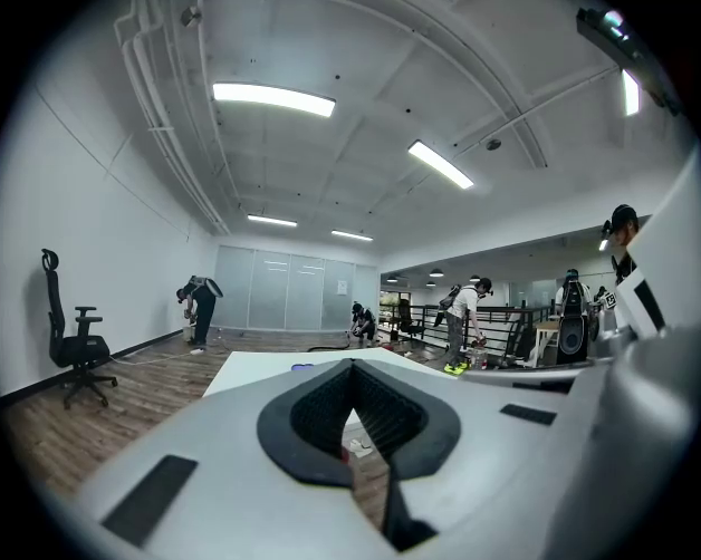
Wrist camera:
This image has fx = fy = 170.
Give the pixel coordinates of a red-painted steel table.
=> No red-painted steel table in view.
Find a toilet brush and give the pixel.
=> Not in view.
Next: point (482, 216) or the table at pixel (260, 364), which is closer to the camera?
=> The table at pixel (260, 364).
